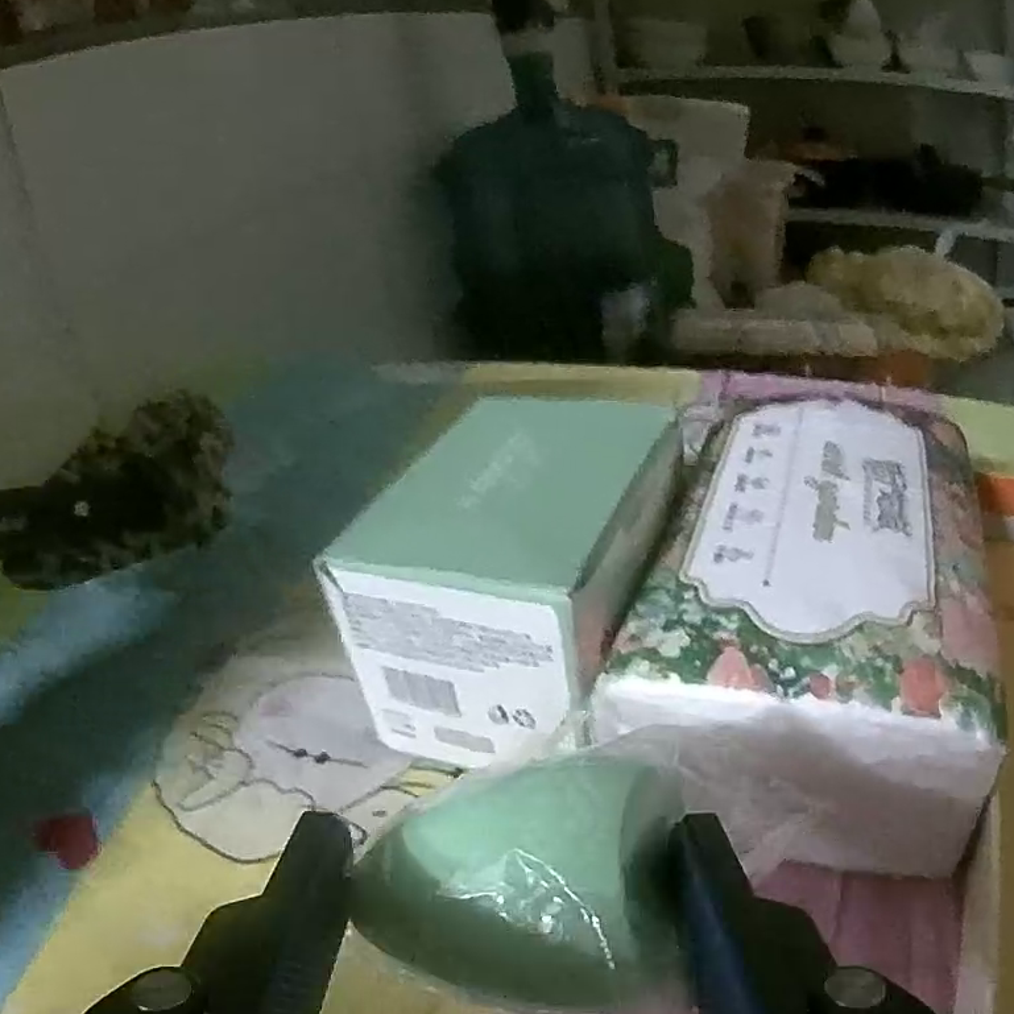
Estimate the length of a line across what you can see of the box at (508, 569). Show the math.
Physical size ~ 11.4 cm
Edge pixels: (369, 709), (669, 409)
Size in pixels = sqrt((669 - 369)**2 + (709 - 409)**2) = 424 px
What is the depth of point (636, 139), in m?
0.831
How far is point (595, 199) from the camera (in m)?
0.852
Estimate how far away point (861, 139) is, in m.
1.632
